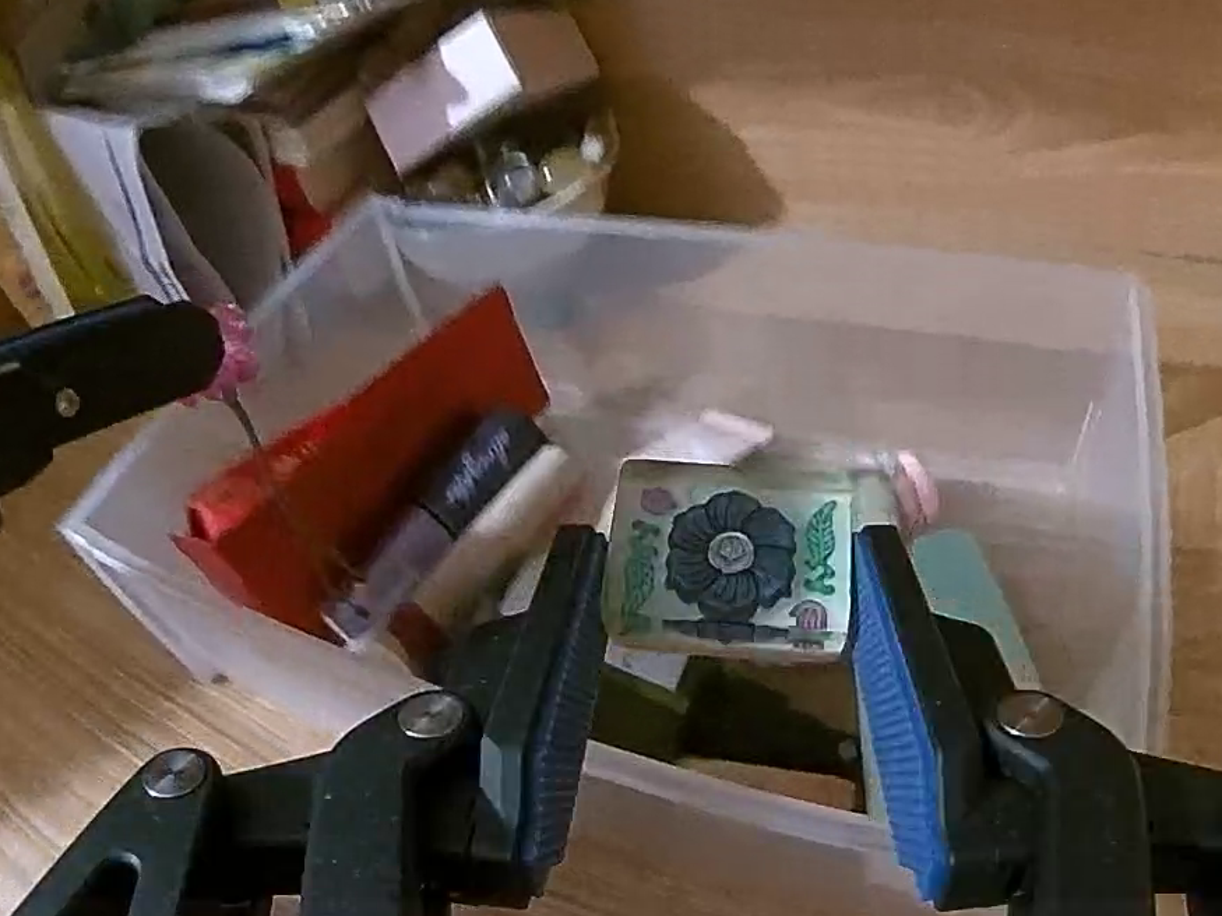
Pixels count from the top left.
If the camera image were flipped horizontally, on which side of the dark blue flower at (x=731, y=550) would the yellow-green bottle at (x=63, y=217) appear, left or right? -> Right
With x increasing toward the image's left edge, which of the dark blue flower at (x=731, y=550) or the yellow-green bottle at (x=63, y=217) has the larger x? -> The yellow-green bottle
